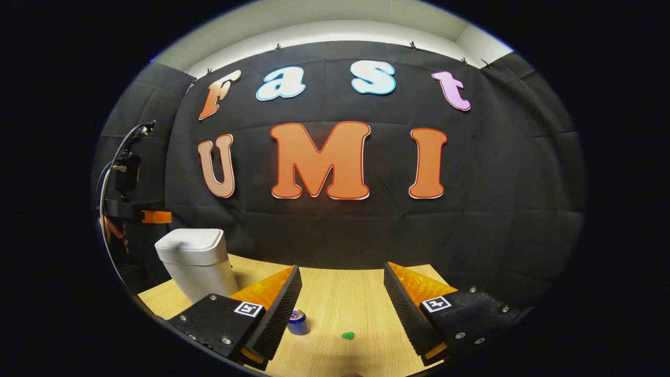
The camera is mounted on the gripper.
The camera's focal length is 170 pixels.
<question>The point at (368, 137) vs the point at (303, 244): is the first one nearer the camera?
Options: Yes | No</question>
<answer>Yes</answer>
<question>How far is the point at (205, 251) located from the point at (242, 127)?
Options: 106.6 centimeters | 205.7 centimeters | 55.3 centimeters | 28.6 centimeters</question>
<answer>55.3 centimeters</answer>
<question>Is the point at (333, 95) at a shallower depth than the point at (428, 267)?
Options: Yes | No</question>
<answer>Yes</answer>
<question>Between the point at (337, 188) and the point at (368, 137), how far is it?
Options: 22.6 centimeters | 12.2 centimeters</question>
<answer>22.6 centimeters</answer>
